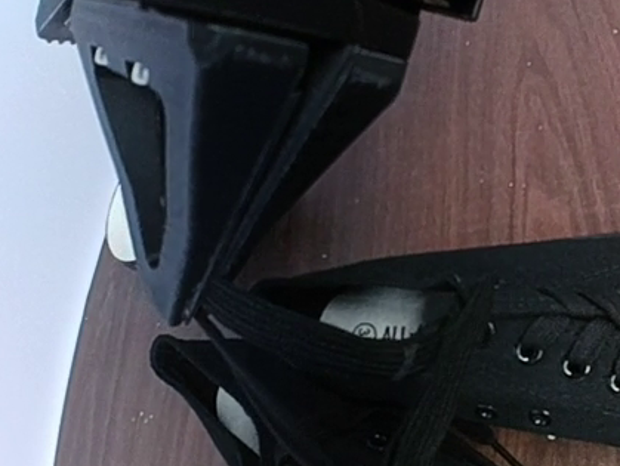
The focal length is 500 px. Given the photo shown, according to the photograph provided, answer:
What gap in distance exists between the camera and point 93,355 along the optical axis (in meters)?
0.418

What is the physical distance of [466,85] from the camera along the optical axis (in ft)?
0.914

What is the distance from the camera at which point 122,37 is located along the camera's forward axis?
8.3 cm

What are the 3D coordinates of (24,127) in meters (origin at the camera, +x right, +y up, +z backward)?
(-0.305, 0.108, -0.465)

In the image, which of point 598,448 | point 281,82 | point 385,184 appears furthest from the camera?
point 385,184

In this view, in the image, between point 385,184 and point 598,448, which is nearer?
point 598,448

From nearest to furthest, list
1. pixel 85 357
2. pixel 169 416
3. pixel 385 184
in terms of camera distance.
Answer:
pixel 385 184
pixel 169 416
pixel 85 357

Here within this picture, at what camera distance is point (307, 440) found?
171 millimetres

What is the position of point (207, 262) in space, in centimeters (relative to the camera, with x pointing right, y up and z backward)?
(-2.2, -0.6, -10.5)

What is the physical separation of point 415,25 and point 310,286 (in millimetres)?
131

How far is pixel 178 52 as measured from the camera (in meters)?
0.068

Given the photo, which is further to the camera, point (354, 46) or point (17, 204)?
point (17, 204)

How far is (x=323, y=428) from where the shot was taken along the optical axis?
0.173 metres

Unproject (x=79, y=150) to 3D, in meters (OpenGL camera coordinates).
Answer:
(-0.259, 0.090, -0.513)

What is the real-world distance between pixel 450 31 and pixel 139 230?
27.0 cm

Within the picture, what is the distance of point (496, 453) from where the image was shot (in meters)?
0.186

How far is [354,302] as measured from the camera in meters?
0.196

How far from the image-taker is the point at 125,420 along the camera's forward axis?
0.353 metres

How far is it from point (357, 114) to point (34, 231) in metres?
0.471

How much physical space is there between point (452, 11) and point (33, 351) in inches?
19.17

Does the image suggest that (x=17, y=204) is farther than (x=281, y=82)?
Yes

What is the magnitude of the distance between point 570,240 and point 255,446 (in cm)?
15.7

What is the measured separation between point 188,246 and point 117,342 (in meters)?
0.346
